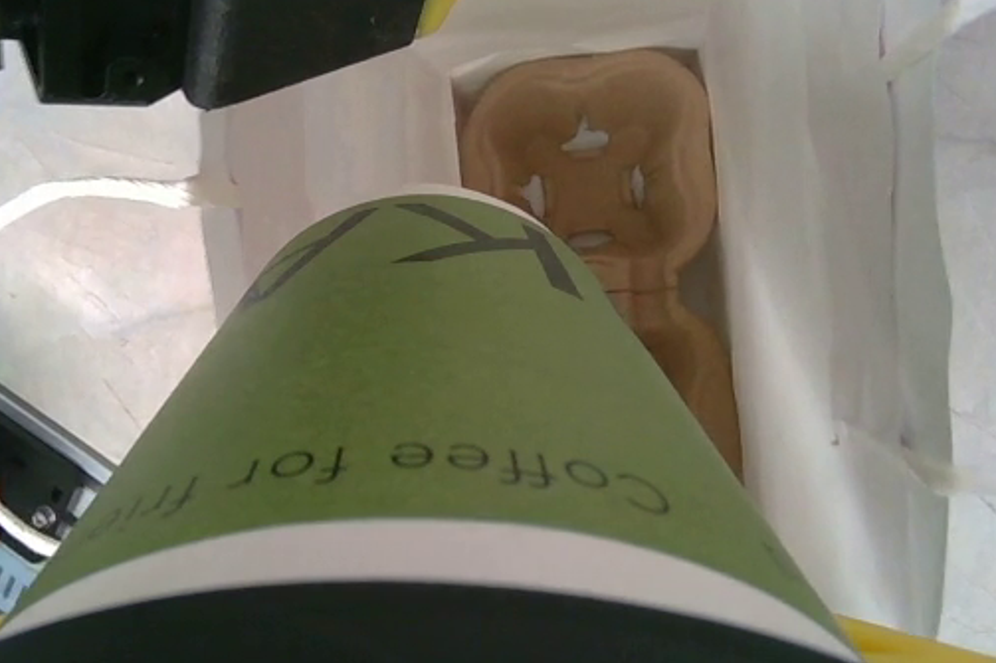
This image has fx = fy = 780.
toward the takeout coffee at (422,412), the camera-relative depth direction for the brown cardboard carrier at (591,194): closer
Best lateral move for the gripper to clear the brown cardboard carrier at (591,194): left.
In this photo, the way the takeout coffee at (422,412) must go, left or right, to reach the brown cardboard carrier at (591,194) is right.
the on-screen vertical direction for getting the takeout coffee at (422,412) to the brown cardboard carrier at (591,194) is up
